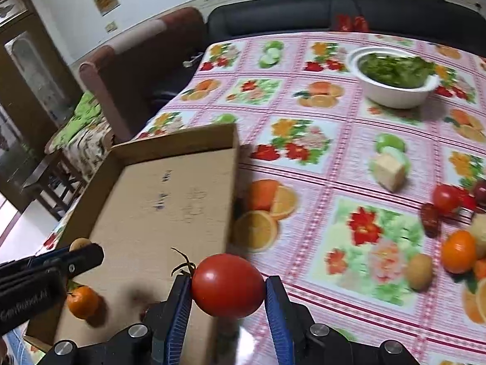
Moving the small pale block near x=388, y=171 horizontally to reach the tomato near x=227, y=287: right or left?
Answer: left
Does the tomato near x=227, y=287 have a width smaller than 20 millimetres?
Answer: no
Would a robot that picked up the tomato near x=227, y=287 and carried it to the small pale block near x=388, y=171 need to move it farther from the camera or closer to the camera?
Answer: farther
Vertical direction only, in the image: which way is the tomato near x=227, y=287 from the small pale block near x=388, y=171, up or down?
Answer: down
